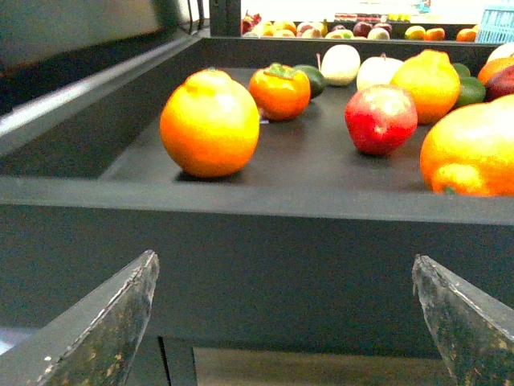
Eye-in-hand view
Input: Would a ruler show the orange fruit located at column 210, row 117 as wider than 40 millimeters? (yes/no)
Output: yes
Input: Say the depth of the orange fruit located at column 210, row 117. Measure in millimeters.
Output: about 251 millimeters
